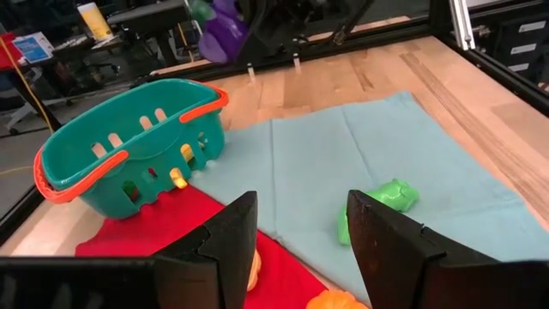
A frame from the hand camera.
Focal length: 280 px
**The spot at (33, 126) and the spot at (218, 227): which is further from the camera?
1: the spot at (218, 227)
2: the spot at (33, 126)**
2

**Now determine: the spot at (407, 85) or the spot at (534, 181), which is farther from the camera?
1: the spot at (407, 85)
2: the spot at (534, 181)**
1

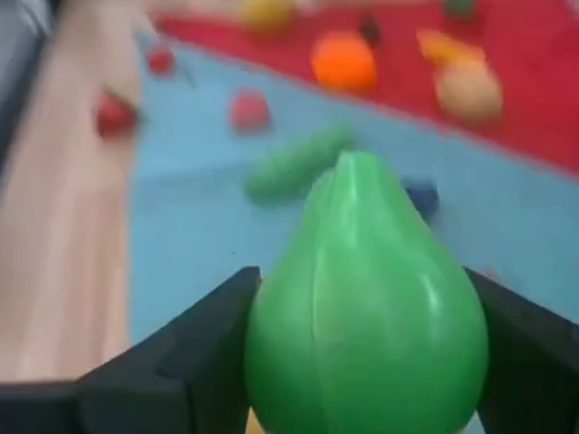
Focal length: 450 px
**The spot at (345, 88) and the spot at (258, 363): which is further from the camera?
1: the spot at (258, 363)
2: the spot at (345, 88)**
2

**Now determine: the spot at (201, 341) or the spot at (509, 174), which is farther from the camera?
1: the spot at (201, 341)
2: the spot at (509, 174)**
2

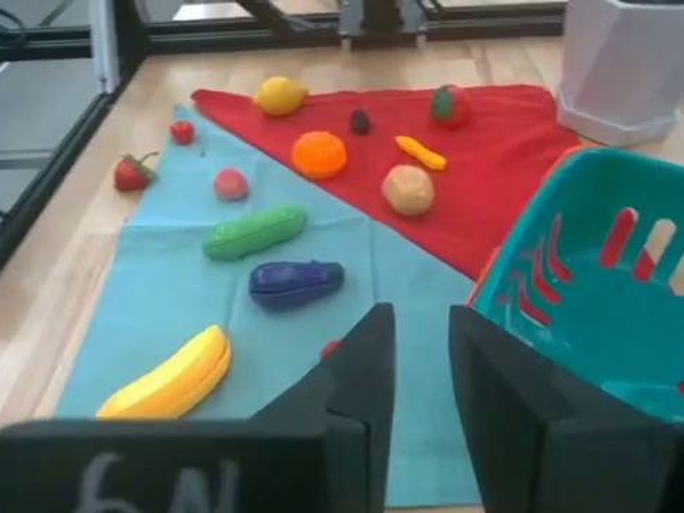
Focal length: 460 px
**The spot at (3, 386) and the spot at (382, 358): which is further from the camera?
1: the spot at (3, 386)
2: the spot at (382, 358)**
1

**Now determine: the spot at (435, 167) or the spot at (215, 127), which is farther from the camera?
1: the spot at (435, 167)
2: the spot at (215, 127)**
2

